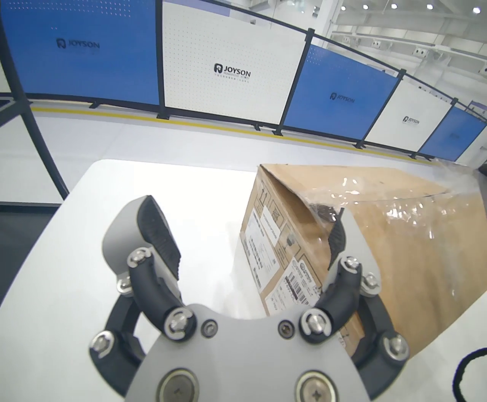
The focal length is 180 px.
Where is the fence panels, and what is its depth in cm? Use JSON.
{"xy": [232, 58], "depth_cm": 187.2}
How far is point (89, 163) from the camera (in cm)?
131.0
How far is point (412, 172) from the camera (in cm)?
273.4
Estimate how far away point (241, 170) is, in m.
1.735
